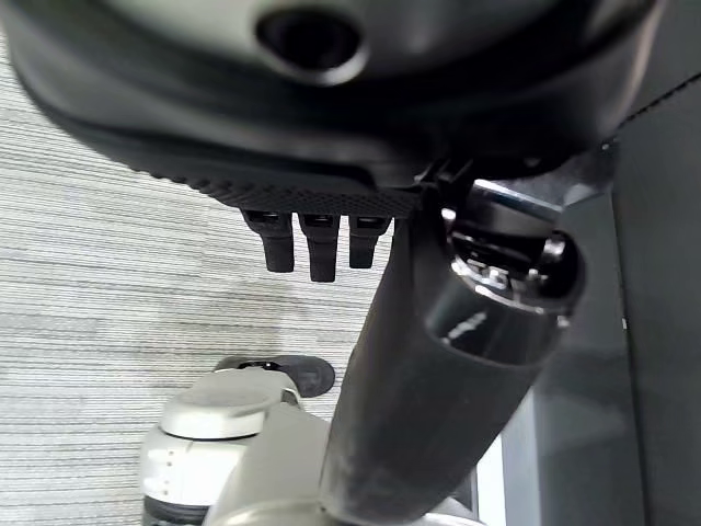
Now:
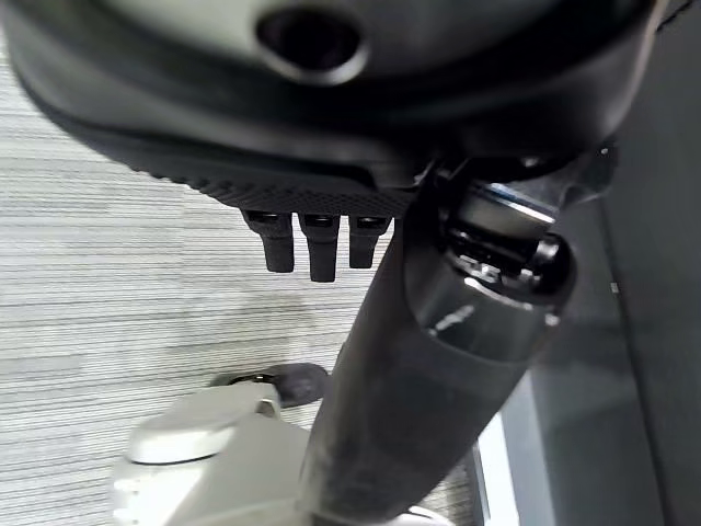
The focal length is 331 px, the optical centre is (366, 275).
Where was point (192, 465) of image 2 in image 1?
[223, 445]
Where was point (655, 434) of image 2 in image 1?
[647, 469]
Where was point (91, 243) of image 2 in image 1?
[119, 210]
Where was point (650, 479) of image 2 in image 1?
[635, 512]
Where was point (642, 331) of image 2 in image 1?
[648, 367]
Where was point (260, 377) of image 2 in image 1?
[268, 365]
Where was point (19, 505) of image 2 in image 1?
[19, 459]
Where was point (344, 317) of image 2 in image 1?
[356, 314]
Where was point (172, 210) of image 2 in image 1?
hidden
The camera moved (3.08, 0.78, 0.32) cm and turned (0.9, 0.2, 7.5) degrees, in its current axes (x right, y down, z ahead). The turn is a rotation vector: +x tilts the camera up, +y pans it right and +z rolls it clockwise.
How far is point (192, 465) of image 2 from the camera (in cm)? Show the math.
Same point in image 1: (223, 445)
Lens distortion: small
Corrected for the turn = (223, 445) rotated by (-0.9, -0.2, -7.5) degrees = (244, 469)
Parallax in x = 244 - 192 = 52 px
Pixels from centre = 244 - 366 = -122 px
Depth = (focal length * move right - pixels from centre * move ahead) / parallax = (331 * 3.08 - (-122) * 0.32) / 52 = (1019.48 - (-39.04)) / 52 = 1058.52 / 52 = 20.4 cm
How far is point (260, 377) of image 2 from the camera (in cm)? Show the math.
Same point in image 1: (268, 365)
Lens distortion: small
Corrected for the turn = (268, 365) rotated by (-0.9, -0.2, -7.5) degrees = (279, 383)
Parallax in x = 279 - 260 = 19 px
Pixels from centre = 279 - 366 = -87 px
Depth = (focal length * move right - pixels from centre * move ahead) / parallax = (331 * 3.08 - (-87) * 0.32) / 19 = (1019.48 - (-27.84)) / 19 = 1047.32 / 19 = 55.1 cm
